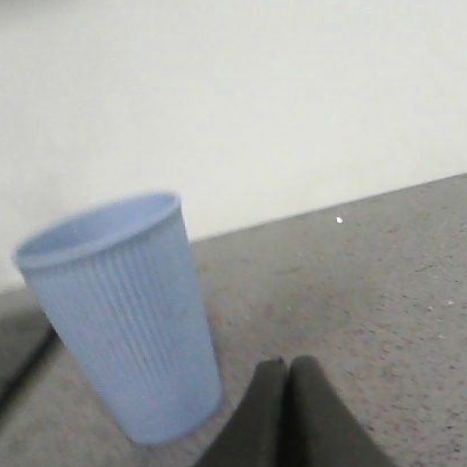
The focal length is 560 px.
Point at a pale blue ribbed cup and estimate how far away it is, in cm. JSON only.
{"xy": [111, 274], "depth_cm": 23.7}
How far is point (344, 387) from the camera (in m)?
0.276
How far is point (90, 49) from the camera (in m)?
0.527
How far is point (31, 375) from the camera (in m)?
0.369
